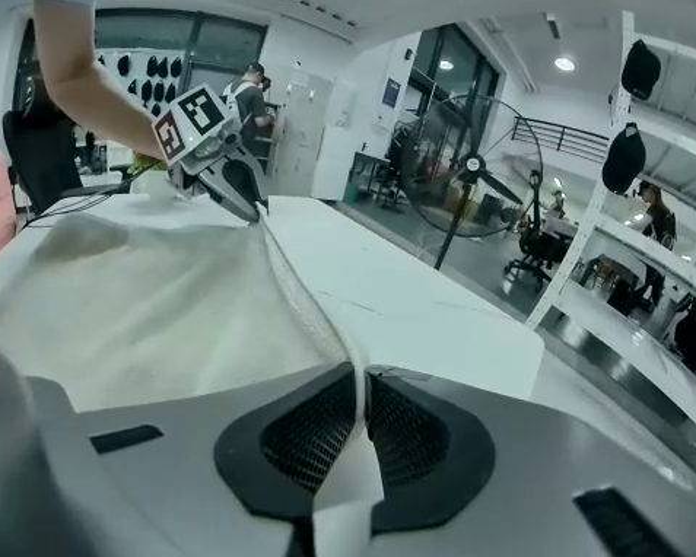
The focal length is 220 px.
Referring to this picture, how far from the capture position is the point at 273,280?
23.1 cm

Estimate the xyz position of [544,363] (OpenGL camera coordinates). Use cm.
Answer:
(117.6, -54.7, -101.5)

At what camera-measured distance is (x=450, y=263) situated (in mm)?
1847

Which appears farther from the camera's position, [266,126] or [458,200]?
[266,126]

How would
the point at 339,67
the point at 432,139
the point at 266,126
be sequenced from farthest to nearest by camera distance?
the point at 339,67
the point at 266,126
the point at 432,139

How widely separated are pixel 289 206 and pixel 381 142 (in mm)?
3591

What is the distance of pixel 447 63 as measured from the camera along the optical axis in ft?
10.556

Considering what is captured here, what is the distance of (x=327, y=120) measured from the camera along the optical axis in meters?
2.513

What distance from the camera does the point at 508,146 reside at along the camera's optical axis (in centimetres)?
87.0

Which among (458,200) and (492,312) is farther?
(458,200)

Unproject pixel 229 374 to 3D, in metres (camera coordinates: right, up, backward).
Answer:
(-0.085, -0.069, -0.144)

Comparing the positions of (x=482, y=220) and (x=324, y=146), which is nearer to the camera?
(x=482, y=220)

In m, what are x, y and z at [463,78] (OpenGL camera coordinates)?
(2.691, 4.717, -3.585)

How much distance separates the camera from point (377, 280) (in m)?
0.313

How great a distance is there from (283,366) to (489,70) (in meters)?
7.667

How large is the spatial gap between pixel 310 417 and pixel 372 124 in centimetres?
396.7

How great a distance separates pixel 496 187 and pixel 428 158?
1.394 feet

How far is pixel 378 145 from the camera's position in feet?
10.966

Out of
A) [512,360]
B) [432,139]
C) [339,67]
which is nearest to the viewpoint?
[512,360]

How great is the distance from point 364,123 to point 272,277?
371.3 cm

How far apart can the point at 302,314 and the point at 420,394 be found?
134mm

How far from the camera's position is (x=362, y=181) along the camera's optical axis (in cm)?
359.7

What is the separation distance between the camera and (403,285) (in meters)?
0.319
